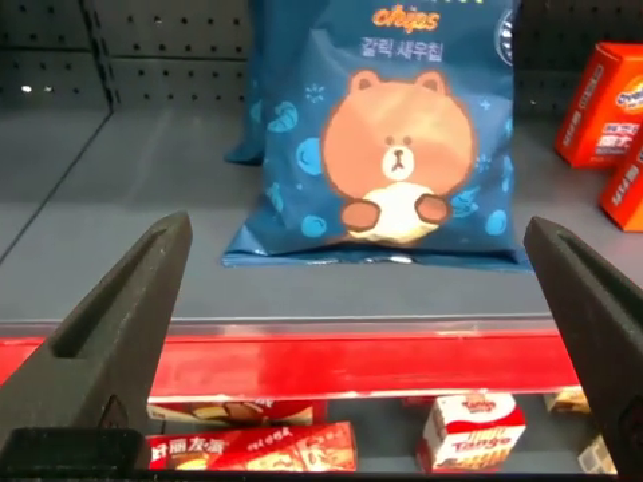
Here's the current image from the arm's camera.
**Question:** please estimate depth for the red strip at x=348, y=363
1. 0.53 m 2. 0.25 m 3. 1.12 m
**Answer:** 2. 0.25 m

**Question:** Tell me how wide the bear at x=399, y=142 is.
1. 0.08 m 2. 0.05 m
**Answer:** 1. 0.08 m

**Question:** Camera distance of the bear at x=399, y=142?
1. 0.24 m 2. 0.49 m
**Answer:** 1. 0.24 m

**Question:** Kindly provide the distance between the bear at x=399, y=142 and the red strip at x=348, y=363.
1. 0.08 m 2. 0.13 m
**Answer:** 2. 0.13 m

